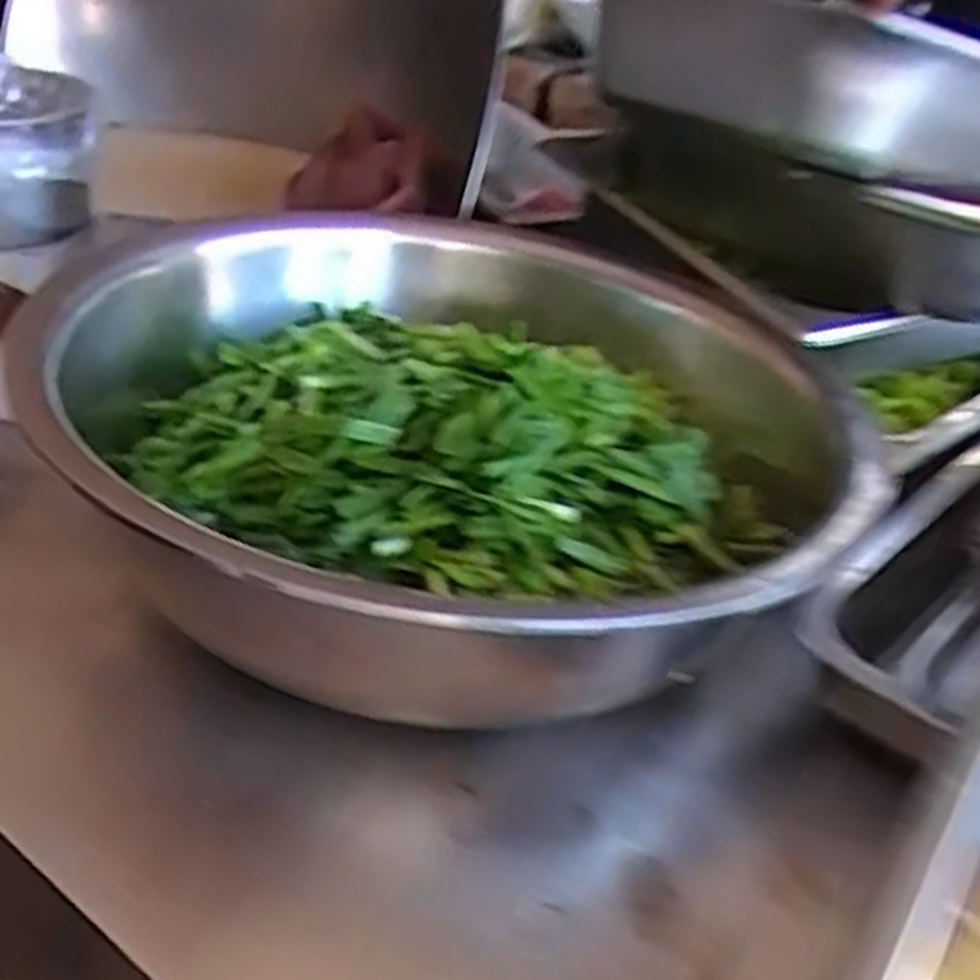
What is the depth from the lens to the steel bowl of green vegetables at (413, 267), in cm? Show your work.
Opposite edges: (26, 437), (882, 442)
Real size parallel to the image plane ~ 39.2 cm
Apparent size = sqrt((882 - 26)**2 + (442 - 437)**2) = 856 px
Focal length ~ 1040 px
Distance from the camera = focal length * real size / apparent size = 1040 * 39.2 / 856 = 47.6 cm
